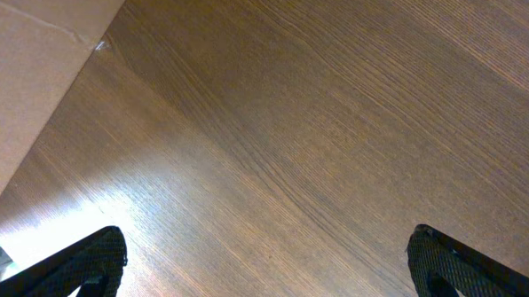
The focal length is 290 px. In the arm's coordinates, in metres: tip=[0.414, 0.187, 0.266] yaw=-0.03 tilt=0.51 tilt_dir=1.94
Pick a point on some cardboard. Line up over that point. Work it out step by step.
Cardboard: at (49, 13)
Where the gripper would land: (316, 167)
Offset right in the image: about -0.331 m
Offset up in the image: about 0.191 m
Image right, in the arm's axes = (cos(yaw), sin(yaw)) = (cos(-0.03), sin(-0.03)) = (1.000, -0.030)
Image up, in the arm's axes = (-sin(yaw), cos(yaw)) = (0.030, 1.000)
Move = offset right * image right + offset up * image up = -0.331 * (1.000, -0.030) + 0.191 * (0.030, 1.000) = (-0.325, 0.201) m
New position = tip + move = (0.414, 0.187) + (-0.325, 0.201) = (0.089, 0.388) m
Distance to move = sqrt((-0.325)^2 + 0.201^2) = 0.382 m
Lined up to begin with (within 0.02 m)? 0.382 >= 0.02, so no
